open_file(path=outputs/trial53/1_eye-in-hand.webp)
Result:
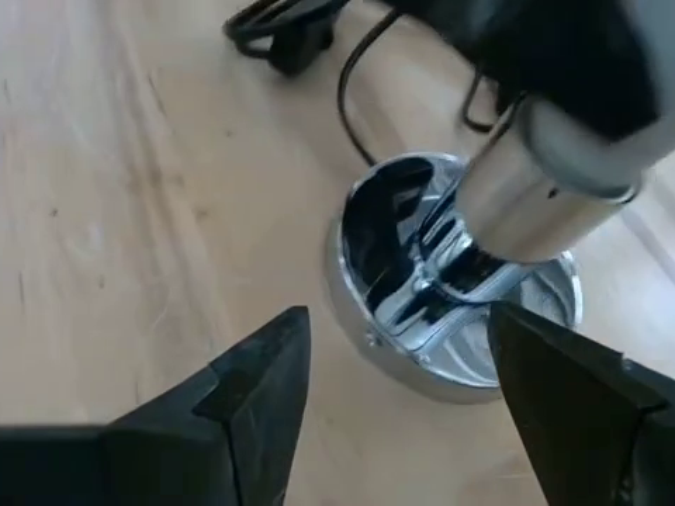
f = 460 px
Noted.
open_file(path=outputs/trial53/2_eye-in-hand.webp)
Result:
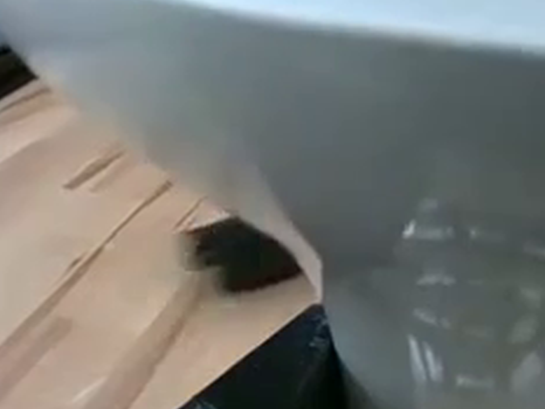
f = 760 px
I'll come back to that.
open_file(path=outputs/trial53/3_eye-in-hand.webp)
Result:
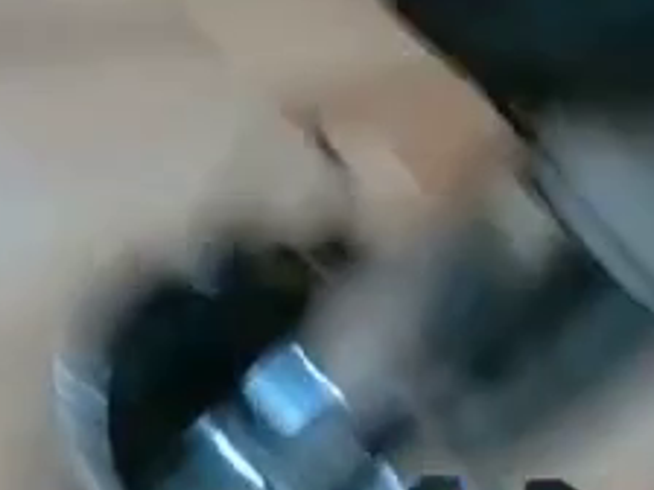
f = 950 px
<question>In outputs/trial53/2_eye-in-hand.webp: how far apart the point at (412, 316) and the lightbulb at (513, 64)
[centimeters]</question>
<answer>Approx. 3.0cm.</answer>
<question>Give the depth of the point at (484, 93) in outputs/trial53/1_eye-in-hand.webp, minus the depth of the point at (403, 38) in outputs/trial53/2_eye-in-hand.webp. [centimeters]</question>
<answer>20.8cm.</answer>
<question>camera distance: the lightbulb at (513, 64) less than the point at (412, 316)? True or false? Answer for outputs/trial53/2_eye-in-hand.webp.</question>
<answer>True.</answer>
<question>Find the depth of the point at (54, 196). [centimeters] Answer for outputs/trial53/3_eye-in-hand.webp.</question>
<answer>Approx. 33.1cm.</answer>
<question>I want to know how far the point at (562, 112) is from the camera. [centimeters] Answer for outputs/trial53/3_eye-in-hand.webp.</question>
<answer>Approx. 11.5cm.</answer>
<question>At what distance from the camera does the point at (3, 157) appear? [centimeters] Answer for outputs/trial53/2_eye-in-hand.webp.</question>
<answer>Approx. 45.5cm.</answer>
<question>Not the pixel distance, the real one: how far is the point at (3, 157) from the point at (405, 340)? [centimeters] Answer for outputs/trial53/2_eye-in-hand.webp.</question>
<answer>Approx. 41.9cm.</answer>
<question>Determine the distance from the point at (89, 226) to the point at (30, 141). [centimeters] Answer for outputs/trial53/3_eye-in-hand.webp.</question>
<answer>Approx. 3.9cm.</answer>
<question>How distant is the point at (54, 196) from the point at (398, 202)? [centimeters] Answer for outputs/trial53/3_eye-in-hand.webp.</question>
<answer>Approx. 17.2cm.</answer>
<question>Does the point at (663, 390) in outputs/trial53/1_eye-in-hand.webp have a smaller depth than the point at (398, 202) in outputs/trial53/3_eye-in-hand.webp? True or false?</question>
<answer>True.</answer>
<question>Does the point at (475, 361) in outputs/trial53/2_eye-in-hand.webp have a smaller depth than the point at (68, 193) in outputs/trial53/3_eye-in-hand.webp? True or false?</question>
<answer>True.</answer>
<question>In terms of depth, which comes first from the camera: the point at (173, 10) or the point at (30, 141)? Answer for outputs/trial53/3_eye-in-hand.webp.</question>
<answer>The point at (30, 141).</answer>
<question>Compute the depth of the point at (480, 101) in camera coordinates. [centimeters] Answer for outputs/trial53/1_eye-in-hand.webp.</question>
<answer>Approx. 24.8cm.</answer>
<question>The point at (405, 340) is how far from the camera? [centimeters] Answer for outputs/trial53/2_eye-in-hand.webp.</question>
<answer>Approx. 7.1cm.</answer>
